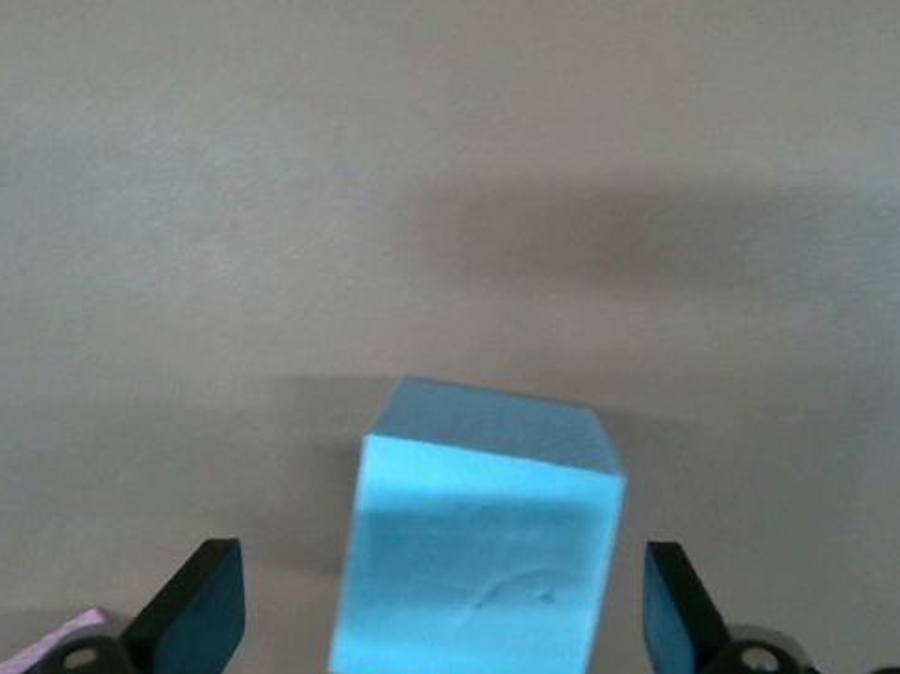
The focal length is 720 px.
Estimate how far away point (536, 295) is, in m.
0.22
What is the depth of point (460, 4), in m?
0.21
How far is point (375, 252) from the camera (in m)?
0.22
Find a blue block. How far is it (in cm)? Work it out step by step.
Location: (487, 504)
Edges: (353, 522), (607, 565)
Apparent size = √((607 - 353)² + (565 - 522)²) = 258 px
Real size ≈ 6.0 cm
Depth = focal length × real size / apparent size = 720 × 6.0 / 258 = 16.7 cm
